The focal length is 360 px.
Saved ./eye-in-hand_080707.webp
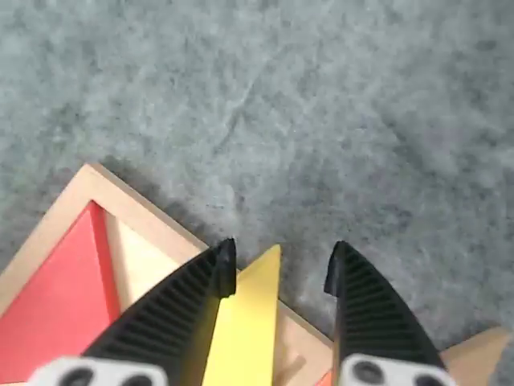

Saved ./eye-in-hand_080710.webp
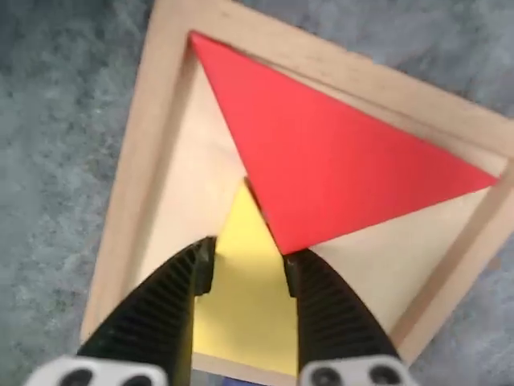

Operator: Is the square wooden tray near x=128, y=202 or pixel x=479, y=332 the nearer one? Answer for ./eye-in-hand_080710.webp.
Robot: square wooden tray near x=128, y=202
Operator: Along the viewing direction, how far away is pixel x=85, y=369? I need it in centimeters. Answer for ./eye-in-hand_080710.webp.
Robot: 7.1
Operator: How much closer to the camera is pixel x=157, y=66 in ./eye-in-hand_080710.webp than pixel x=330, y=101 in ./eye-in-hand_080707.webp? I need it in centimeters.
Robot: 4.0
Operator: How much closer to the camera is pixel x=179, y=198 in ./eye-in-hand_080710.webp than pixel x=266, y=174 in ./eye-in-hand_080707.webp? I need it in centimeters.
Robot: 2.3
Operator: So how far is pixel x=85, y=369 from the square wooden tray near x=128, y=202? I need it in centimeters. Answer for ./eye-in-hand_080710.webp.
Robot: 5.2
